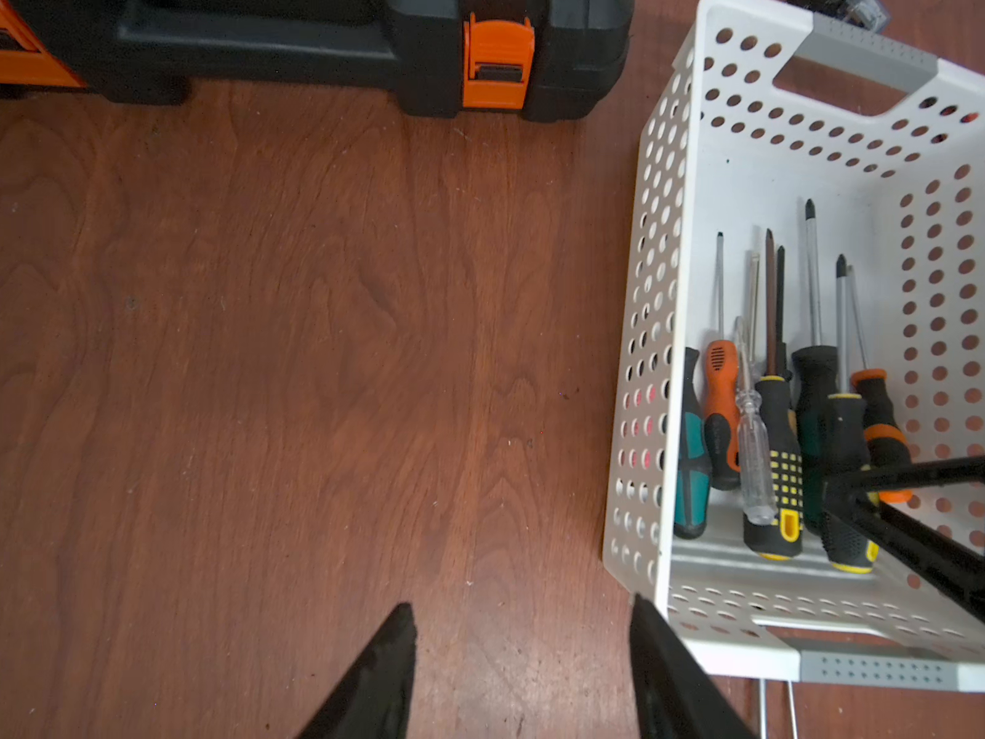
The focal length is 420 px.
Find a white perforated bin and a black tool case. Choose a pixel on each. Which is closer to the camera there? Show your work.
White perforated bin: pixel (919, 180), depth ≈ 28.2 cm
Black tool case: pixel (131, 47), depth ≈ 18.8 cm
Comparison: 18.8 < 28.2
Answer: black tool case
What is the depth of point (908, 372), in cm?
27.4
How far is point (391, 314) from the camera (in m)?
0.24
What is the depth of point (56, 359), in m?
0.21
